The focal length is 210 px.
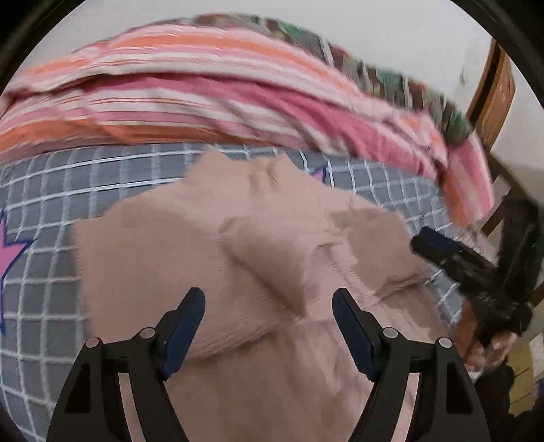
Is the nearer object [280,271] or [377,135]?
[280,271]

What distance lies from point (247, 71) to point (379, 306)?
0.325 meters

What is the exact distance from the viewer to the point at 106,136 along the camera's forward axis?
0.651ft

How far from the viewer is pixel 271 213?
0.774 ft

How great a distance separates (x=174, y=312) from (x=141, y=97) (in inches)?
10.67

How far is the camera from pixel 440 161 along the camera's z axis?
1.318 feet

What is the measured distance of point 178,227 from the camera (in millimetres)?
183

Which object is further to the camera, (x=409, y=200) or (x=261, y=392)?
(x=409, y=200)

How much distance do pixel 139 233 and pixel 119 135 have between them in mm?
165

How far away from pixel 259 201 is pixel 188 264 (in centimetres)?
11.6

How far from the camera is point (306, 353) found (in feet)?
0.448

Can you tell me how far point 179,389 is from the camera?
0.319 ft

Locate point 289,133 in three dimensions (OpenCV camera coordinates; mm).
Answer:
(31, -157, 289)

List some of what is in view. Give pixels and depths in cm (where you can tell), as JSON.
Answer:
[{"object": "wooden chair", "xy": [492, 101]}, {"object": "pink-and-orange striped quilt", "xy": [211, 91], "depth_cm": 21.9}]

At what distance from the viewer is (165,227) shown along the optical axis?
0.582 feet

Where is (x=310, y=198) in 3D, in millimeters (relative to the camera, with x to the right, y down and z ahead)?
(55, -50, 268)

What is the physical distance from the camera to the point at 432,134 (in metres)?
0.382

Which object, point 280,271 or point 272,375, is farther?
point 280,271
